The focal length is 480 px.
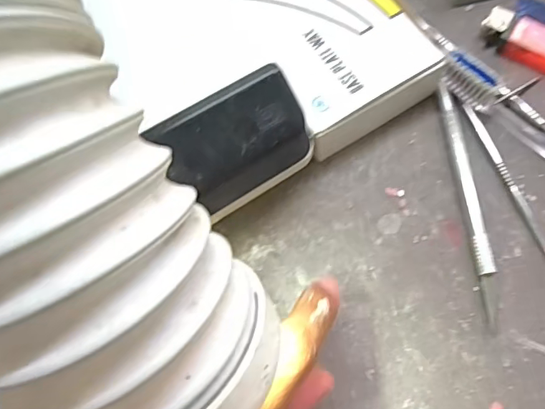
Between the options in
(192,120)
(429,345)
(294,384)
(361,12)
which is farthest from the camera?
(361,12)

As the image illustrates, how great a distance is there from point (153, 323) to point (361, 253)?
0.144 m

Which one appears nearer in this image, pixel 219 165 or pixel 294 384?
pixel 294 384

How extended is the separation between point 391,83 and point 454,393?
14.4 cm

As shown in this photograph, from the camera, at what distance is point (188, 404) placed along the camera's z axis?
11.2cm

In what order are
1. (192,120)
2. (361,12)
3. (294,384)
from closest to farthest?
1. (294,384)
2. (192,120)
3. (361,12)

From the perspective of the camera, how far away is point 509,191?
0.764 ft

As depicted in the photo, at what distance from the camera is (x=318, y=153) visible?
252 millimetres

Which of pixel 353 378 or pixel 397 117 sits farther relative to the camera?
pixel 397 117

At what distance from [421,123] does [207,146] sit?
0.122 metres

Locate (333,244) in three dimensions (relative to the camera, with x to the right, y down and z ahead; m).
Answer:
(0.030, 0.019, 0.237)

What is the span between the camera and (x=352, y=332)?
0.727ft

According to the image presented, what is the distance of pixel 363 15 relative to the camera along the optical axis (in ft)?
0.797

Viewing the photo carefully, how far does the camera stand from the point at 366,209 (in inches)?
9.48

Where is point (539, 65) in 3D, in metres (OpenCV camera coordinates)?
(0.151, -0.079, 0.253)

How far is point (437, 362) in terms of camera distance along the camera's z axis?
0.213m

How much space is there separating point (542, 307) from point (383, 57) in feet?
0.465

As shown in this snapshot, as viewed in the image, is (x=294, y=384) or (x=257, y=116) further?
(x=257, y=116)

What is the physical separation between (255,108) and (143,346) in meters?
0.115

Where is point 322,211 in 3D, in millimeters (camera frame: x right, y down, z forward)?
(26, 3, 243)

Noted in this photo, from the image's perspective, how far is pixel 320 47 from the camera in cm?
24.0

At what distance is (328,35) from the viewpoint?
242mm

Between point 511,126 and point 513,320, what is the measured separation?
0.330 ft
